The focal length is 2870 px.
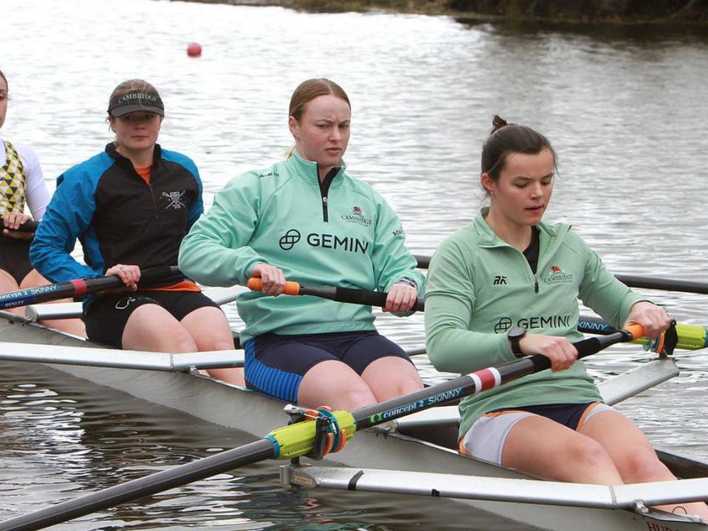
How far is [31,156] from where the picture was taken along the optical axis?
1689 centimetres

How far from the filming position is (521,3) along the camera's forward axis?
66.2 m

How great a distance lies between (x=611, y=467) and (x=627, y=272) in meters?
11.2

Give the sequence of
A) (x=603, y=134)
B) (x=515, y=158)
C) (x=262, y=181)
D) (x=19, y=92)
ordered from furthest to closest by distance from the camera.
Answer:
(x=19, y=92), (x=603, y=134), (x=262, y=181), (x=515, y=158)

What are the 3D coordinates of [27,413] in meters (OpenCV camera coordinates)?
(-1.66, 0.75, 14.55)

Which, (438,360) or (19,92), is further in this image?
(19,92)

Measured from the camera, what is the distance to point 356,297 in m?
11.9

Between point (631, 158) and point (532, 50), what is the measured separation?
21.8 meters

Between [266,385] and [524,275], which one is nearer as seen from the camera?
[524,275]

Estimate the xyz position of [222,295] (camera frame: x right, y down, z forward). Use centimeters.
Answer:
(-78, 18, 1694)

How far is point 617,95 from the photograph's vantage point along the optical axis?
43099mm

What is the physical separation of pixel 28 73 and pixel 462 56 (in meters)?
8.96

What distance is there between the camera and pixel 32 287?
1487 centimetres

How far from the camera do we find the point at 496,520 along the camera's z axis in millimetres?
11230

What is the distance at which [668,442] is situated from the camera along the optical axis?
13691mm

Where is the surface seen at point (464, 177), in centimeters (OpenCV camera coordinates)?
(115, -91, 2971)

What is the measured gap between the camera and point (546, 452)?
990cm

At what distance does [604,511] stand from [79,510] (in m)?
2.19

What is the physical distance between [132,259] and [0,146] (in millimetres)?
2541

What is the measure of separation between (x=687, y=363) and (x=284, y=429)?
7.11 metres

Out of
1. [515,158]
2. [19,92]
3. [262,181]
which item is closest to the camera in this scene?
[515,158]

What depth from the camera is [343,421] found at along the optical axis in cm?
994

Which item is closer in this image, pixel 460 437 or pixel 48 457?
pixel 460 437
